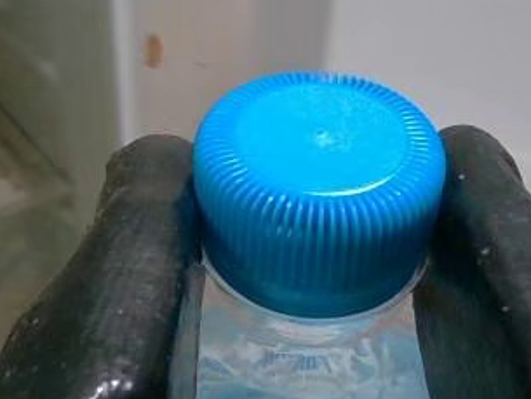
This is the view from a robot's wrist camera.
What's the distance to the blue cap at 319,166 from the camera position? ~3.1 inches.
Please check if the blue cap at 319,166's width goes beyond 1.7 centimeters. Yep.
